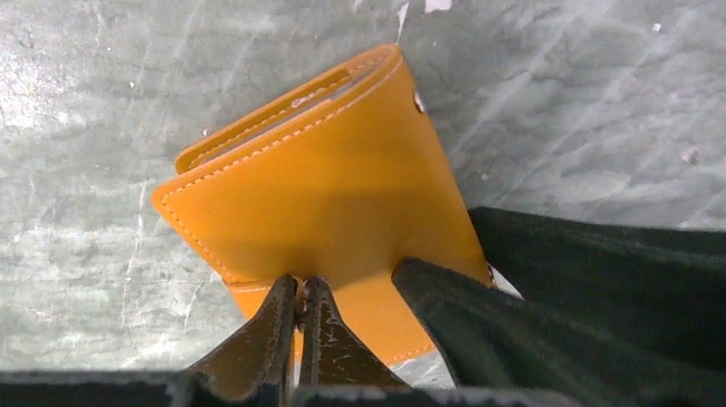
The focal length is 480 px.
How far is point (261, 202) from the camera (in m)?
0.13
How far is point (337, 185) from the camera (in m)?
0.13
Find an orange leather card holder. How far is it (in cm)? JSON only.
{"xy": [313, 193], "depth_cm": 13.3}
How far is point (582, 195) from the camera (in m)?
0.17
